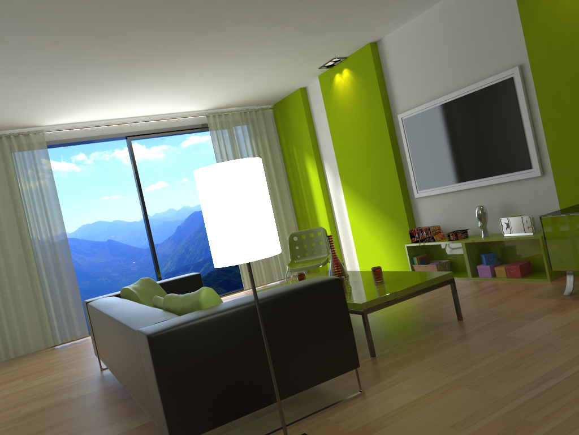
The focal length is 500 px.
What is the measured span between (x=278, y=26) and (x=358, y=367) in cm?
316

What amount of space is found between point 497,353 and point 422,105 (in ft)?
10.1

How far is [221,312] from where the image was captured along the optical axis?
226 cm

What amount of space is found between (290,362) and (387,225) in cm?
377

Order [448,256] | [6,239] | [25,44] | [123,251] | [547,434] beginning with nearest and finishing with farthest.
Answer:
[547,434] < [25,44] < [448,256] < [6,239] < [123,251]

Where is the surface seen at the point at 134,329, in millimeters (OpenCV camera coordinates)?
(-741, 535, 2402)

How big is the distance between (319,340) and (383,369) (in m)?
0.64

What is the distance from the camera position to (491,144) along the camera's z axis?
4550mm

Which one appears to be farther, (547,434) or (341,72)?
(341,72)

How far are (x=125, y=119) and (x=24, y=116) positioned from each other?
1327 millimetres

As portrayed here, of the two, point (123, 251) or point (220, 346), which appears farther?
point (123, 251)

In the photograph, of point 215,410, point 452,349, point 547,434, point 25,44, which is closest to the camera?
point 547,434

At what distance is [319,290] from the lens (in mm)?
2500

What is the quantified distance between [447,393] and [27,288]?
5.17m

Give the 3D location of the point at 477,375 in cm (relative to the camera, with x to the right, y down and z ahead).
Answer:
(94, 79, 252)

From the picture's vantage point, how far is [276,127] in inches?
306

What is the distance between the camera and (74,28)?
365 centimetres

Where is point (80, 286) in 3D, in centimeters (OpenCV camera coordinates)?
(-499, 164, 1194)

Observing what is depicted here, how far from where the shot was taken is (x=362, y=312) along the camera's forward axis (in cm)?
313

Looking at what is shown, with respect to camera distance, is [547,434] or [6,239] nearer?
[547,434]

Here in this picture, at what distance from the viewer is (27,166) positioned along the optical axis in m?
5.98

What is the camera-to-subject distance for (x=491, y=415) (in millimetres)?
2082

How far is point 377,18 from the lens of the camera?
15.9 ft
